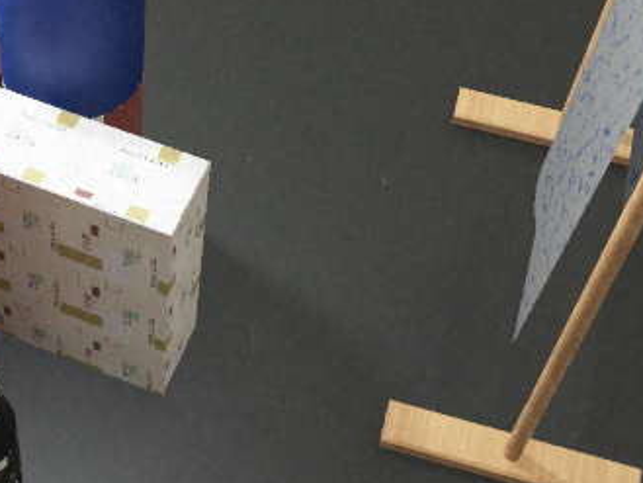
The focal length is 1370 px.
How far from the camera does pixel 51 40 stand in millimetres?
751

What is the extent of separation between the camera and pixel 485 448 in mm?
881

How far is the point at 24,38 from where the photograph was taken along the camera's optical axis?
757mm

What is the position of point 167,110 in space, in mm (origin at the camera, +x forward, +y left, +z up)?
(1023, 116, 98)

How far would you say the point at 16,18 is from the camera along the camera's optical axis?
748mm

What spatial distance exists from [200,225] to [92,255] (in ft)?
0.222

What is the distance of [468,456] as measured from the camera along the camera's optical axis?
0.876 m

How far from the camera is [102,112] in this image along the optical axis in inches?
31.93

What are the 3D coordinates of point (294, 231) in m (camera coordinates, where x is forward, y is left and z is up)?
(0.973, 0.020, 0.007)

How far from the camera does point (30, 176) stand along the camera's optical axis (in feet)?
2.456

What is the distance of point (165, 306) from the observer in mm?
797

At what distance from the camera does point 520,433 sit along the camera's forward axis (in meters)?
0.850

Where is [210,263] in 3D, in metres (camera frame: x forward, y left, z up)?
(0.949, 0.077, -0.015)
